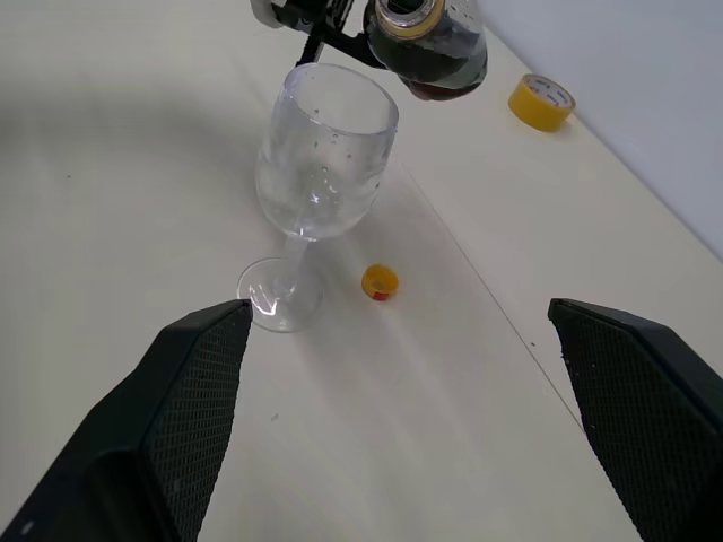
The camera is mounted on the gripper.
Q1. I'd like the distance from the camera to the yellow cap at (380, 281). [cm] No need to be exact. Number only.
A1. 37

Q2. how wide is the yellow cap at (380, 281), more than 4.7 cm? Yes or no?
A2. No

